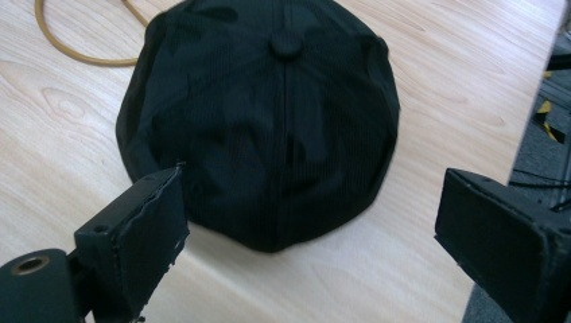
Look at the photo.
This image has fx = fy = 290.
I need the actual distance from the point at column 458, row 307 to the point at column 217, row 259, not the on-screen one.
19.3 centimeters
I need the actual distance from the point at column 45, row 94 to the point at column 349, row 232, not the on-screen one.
28.8 centimeters
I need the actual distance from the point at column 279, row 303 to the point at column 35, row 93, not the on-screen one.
27.3 centimeters
